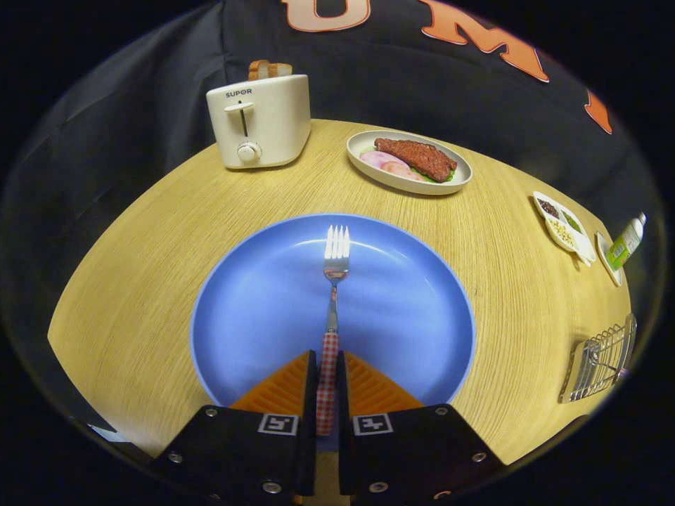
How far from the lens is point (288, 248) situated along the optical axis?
0.200m

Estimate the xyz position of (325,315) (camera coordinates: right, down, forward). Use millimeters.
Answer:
(-9, 54, 168)

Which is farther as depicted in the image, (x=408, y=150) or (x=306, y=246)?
(x=408, y=150)

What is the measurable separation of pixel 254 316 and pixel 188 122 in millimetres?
788

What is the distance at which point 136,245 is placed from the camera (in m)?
0.219

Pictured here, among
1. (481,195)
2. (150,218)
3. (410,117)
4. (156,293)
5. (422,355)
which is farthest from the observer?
(410,117)

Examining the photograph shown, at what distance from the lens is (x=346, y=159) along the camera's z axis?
1.160 ft

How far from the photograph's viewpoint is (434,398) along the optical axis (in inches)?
4.40

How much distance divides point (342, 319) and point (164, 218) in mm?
279

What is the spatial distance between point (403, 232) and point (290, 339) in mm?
137

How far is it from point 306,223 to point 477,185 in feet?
1.041

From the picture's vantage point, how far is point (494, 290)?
7.51 inches

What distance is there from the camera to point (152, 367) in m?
0.128

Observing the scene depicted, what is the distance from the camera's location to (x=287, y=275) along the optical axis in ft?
0.613

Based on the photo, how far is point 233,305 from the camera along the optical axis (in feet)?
0.536

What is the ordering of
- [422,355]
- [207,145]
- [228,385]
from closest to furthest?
[228,385] < [422,355] < [207,145]

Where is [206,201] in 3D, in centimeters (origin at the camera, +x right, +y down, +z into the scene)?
(-17.8, -8.3, 27.2)

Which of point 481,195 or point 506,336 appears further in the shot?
point 481,195

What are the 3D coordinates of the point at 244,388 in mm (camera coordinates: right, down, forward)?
(-63, 106, 122)

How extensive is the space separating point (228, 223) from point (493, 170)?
1.723ft

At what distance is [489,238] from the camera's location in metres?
0.241

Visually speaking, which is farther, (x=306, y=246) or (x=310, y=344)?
(x=306, y=246)

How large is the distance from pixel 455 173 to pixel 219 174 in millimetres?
384
